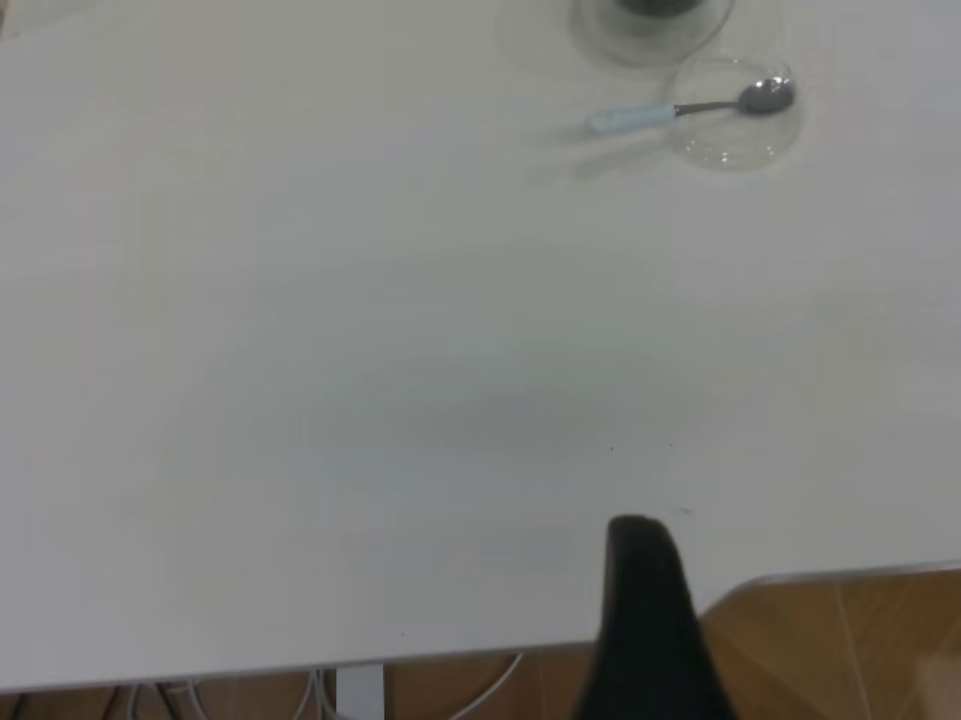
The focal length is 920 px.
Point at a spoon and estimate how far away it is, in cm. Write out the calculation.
Position in the image: (769, 96)
Opposite edges: (592, 131), (793, 91)
Apparent span = √((793 − 592)² + (131 − 91)²) = 205 px
True span ≈ 12.9 cm
Distance from the camera = focal length × true span ÷ apparent span = 920 × 12.9 ÷ 205 = 57.9 cm
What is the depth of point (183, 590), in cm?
47.2
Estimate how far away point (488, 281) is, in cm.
53.9
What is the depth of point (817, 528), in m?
0.469
